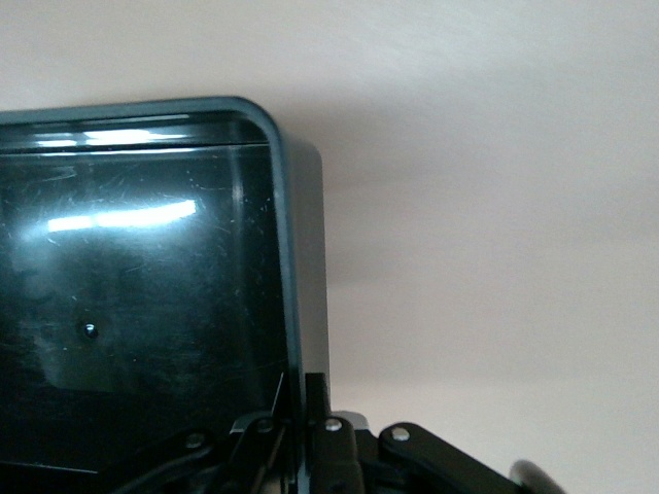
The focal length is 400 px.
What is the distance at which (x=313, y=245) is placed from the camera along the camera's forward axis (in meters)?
0.16

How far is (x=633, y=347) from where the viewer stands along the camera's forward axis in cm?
33.6

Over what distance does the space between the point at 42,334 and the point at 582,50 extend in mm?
382

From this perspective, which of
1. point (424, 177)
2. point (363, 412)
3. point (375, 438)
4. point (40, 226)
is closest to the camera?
point (375, 438)

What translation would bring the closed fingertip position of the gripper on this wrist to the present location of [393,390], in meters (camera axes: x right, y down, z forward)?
(0.068, 0.072, 0.205)

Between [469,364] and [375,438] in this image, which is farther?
[469,364]

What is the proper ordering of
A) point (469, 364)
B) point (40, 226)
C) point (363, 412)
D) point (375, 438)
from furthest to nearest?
1. point (363, 412)
2. point (469, 364)
3. point (40, 226)
4. point (375, 438)

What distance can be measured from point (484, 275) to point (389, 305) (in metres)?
0.08

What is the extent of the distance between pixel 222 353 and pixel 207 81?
0.19 meters

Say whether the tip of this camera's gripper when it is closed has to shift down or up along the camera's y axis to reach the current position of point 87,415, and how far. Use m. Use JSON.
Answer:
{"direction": "down", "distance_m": 0.044}

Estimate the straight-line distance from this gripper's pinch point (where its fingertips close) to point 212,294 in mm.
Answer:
83

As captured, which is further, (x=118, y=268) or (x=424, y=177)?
(x=424, y=177)

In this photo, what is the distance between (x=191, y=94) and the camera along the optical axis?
285mm

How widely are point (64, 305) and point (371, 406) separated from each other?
0.27 meters

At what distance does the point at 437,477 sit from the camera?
9.3cm

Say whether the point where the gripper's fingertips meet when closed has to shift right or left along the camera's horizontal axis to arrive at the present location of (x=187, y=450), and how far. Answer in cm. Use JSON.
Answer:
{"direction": "left", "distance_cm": 2.7}

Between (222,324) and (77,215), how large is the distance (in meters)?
0.10

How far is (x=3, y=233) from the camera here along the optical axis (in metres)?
0.22

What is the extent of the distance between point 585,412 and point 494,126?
279 millimetres

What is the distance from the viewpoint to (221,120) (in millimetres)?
126

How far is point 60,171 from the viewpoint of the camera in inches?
7.99

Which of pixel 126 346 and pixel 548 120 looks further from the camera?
pixel 548 120

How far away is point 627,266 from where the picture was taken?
0.31m

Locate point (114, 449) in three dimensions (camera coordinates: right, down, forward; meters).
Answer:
(-0.137, 0.126, 0.248)

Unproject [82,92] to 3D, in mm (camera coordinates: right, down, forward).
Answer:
(-182, -114, 287)

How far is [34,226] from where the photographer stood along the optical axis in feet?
0.71

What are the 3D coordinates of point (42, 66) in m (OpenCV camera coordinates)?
(-0.207, -0.131, 0.283)
